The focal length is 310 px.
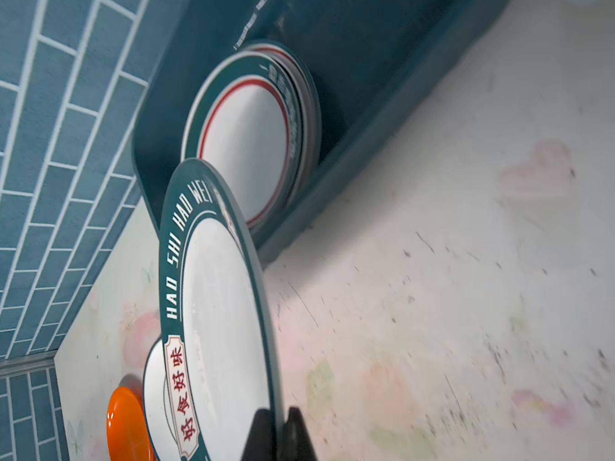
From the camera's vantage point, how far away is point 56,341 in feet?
2.384

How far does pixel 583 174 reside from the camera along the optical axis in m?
0.196

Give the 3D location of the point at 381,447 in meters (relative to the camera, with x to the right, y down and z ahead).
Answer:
(0.057, 0.163, 0.246)

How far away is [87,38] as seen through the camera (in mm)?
326

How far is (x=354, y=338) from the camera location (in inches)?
10.41

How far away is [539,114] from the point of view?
0.210 metres

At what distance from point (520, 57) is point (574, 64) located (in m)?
0.028

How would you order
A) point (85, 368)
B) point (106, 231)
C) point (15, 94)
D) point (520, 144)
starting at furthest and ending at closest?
1. point (85, 368)
2. point (106, 231)
3. point (15, 94)
4. point (520, 144)

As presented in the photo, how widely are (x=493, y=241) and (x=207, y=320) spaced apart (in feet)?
0.623

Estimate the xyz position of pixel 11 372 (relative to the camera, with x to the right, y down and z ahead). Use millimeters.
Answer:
(-737, 331, 671)

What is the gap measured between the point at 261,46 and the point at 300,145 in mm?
110

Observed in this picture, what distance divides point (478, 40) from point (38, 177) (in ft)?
1.726

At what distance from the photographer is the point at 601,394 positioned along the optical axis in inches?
7.23

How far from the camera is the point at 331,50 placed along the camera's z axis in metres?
0.292

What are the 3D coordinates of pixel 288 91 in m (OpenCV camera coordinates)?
(-0.018, -0.112, 0.274)

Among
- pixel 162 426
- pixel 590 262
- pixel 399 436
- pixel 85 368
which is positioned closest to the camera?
pixel 590 262

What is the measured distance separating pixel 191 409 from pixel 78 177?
1.353 ft

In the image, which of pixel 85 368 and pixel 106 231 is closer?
pixel 106 231

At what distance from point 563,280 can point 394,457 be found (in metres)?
0.165

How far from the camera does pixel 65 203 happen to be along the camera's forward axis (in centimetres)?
45.4

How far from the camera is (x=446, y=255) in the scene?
0.760 feet

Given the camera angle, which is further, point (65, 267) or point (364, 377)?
point (65, 267)

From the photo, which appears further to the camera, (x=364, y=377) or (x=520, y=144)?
(x=364, y=377)
